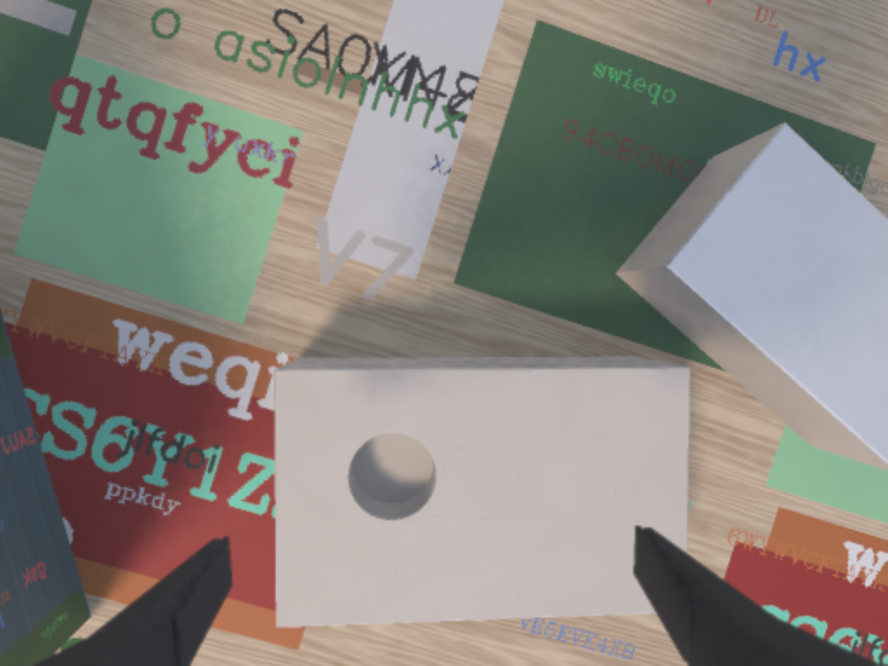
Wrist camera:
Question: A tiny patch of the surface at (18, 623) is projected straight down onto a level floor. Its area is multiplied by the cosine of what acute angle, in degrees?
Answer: around 90°

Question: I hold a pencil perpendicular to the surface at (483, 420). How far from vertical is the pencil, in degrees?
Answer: around 0°

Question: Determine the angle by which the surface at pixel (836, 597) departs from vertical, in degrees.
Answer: around 90°

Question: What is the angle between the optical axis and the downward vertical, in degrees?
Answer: around 5°

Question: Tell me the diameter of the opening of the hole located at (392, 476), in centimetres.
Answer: around 3.1 centimeters

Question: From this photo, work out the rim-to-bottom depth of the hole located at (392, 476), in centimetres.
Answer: around 1.9 centimeters

